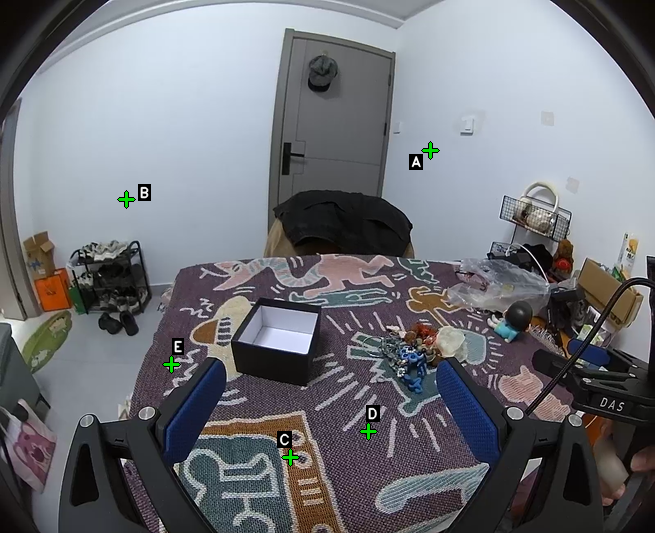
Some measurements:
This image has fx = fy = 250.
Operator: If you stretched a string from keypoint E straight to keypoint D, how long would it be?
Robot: 0.3m
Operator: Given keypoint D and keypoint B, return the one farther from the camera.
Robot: Keypoint B
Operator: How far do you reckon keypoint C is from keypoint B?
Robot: 1.9m
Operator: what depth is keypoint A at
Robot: 1.3m
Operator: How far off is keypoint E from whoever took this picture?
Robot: 0.3m
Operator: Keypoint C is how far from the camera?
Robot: 0.2m
